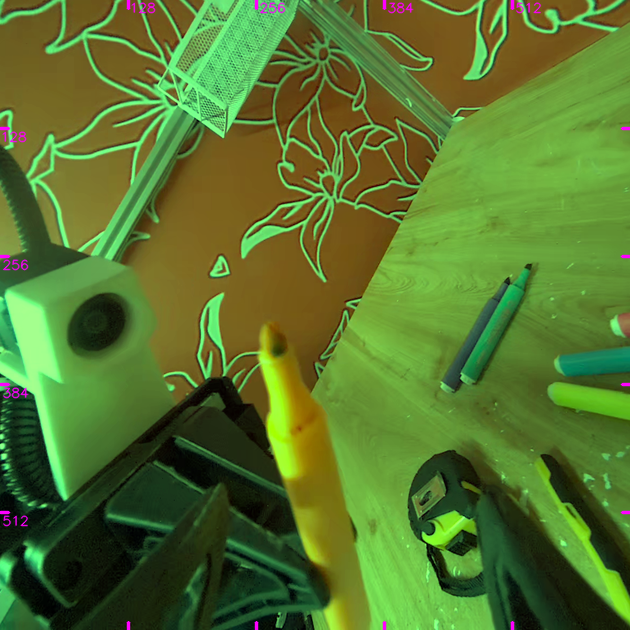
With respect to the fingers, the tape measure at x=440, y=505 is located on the right.
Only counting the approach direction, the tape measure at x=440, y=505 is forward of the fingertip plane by eleven centimetres.
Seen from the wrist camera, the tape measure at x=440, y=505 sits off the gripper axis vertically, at sixteen centimetres down.
